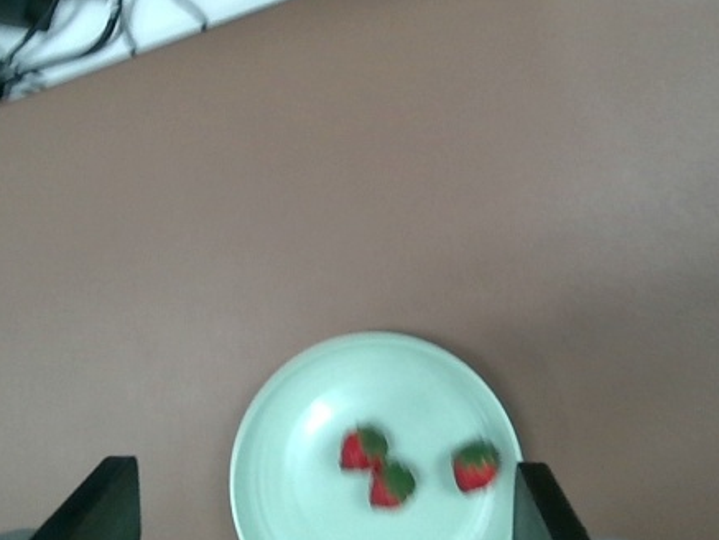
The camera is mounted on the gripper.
Tell me the distance from the camera to the point at <180, 117>. Use millimetres. Answer in a sentence.
=> The camera is 485 mm from the point at <180, 117>.
Tell me the distance from the camera to the point at <474, 130>. Use millimetres. Answer in a sentence.
=> The camera is 481 mm from the point at <474, 130>.
Tell me the distance from the camera to the point at <458, 292>. Use millimetres. Answer in a sentence.
=> The camera is 469 mm from the point at <458, 292>.
Tell me the distance from the camera to the point at <71, 125>. Use millimetres. Answer in a sentence.
=> The camera is 486 mm from the point at <71, 125>.
Tell me the distance from the camera to the point at <114, 321>. Use millimetres. Answer in a sentence.
=> The camera is 471 mm from the point at <114, 321>.
Tell me the distance from the camera to the point at <361, 446>. Use millimetres. Answer in a sentence.
=> The camera is 425 mm from the point at <361, 446>.
Estimate the camera's range to the point at <481, 142>. Use millimetres. Tell me briefly.
=> Roughly 480 mm.
